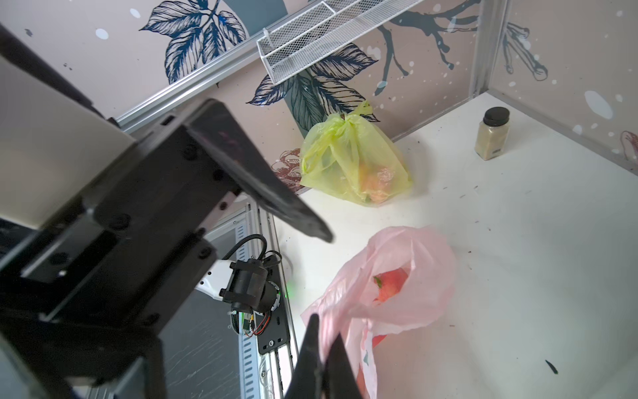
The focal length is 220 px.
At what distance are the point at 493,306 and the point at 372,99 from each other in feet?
1.691

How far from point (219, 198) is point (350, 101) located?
0.559 metres

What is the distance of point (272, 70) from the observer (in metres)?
0.428

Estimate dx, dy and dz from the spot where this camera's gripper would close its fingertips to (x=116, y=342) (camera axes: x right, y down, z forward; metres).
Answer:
(-0.090, 0.009, 0.003)

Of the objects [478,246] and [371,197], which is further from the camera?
[371,197]

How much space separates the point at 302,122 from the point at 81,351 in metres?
0.582

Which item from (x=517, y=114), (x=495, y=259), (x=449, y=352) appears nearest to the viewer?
(x=449, y=352)

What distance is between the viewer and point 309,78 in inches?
21.42

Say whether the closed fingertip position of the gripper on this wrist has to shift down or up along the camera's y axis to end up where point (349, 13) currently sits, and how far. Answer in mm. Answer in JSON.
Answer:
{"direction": "up", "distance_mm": 383}

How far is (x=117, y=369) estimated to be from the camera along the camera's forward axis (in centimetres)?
9.6

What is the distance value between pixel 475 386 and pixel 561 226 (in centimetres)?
30.5

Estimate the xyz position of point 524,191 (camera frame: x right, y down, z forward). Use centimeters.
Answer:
(42.1, -1.2, 46.0)

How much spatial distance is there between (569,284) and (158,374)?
546mm

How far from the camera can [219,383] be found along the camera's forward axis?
0.474 meters

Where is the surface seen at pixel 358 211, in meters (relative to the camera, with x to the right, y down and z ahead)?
(0.099, 0.035, 0.577)

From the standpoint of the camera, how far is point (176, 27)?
415mm

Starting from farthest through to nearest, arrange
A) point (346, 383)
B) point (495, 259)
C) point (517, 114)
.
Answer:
point (517, 114)
point (495, 259)
point (346, 383)

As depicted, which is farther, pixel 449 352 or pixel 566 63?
pixel 566 63

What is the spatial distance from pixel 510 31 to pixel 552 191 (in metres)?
0.387

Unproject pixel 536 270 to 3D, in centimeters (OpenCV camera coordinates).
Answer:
(37.4, 11.8, 38.6)

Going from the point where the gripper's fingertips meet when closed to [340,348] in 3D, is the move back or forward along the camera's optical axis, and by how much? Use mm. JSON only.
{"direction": "back", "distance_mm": 22}

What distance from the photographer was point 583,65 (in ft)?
1.481

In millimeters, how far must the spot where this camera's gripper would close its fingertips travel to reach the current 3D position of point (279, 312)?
458

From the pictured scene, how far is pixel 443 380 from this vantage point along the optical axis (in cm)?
35.5

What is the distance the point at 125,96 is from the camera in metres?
0.458

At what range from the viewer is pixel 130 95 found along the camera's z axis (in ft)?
1.510
